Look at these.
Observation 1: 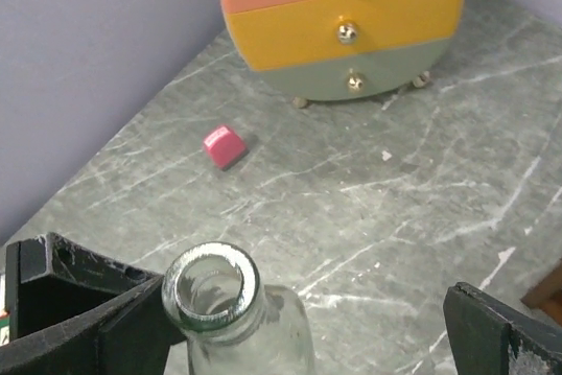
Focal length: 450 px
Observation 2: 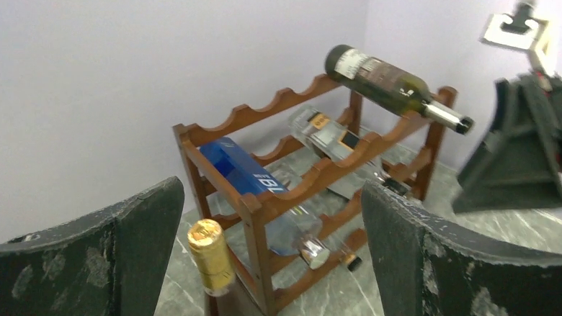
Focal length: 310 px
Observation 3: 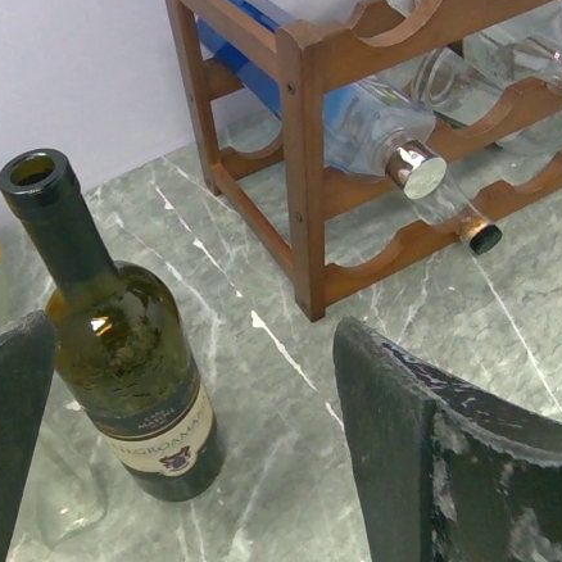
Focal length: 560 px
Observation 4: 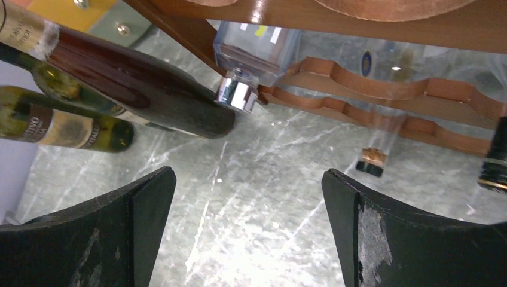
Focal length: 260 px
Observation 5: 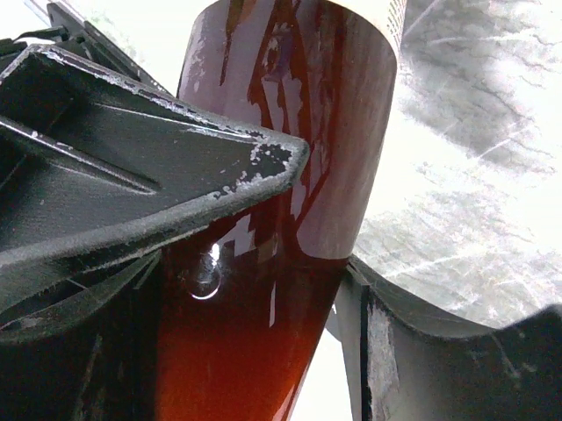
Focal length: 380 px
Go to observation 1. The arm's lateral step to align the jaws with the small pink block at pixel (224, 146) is 12.4 centimetres left.
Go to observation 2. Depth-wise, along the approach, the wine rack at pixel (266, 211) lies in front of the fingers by 9.3 centimetres.
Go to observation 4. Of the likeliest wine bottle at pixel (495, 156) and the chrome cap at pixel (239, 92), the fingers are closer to the chrome cap.
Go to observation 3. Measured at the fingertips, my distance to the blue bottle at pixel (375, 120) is 26.8 centimetres.
